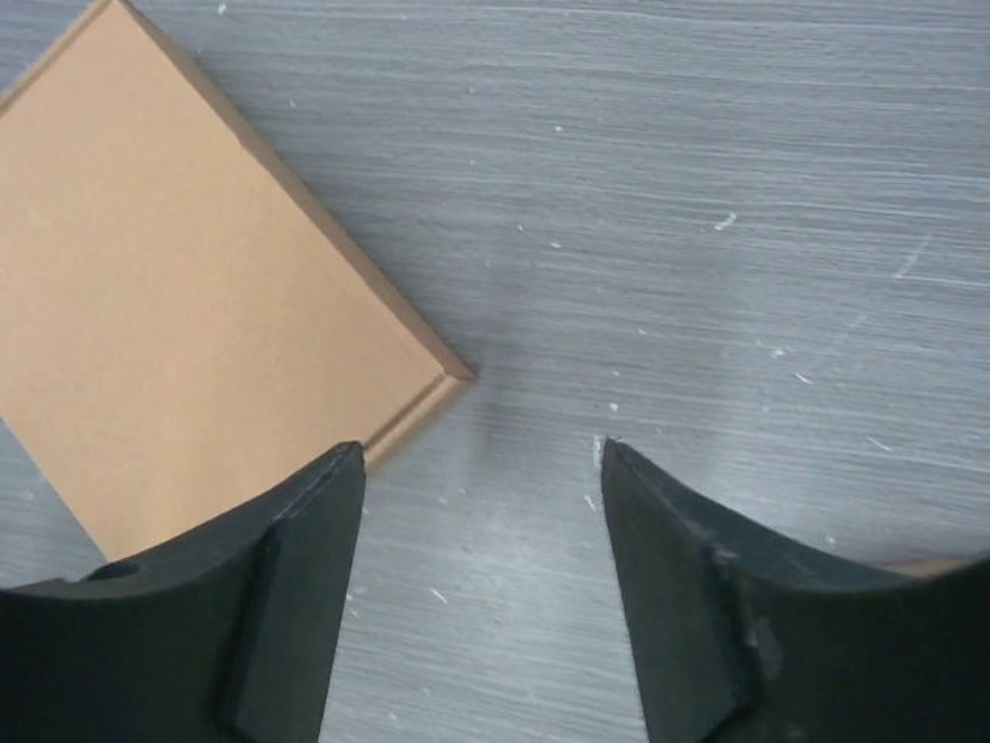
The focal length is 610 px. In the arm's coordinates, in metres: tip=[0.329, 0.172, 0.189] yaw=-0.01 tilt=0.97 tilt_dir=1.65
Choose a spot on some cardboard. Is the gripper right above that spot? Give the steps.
Cardboard: pixel (201, 333)
Going straight down, the gripper lands at: (526, 443)
Offset right in the image ≈ -0.148 m
Offset up in the image ≈ 0.051 m
Image right, in the arm's axes = (cos(yaw), sin(yaw)) = (cos(-0.01), sin(-0.01)) = (1.000, -0.010)
Image up, in the arm's axes = (-sin(yaw), cos(yaw)) = (0.010, 1.000)
Move = offset right × image right + offset up × image up = -0.148 × (1.000, -0.010) + 0.051 × (0.010, 1.000) = (-0.147, 0.052) m
Target = tip + move = (0.329, 0.172) + (-0.147, 0.052) = (0.182, 0.224) m
Length of the move = √((-0.147)² + 0.052²) = 0.156 m
Lined up (within 0.02 m)? 0.156 ≥ 0.02, so no
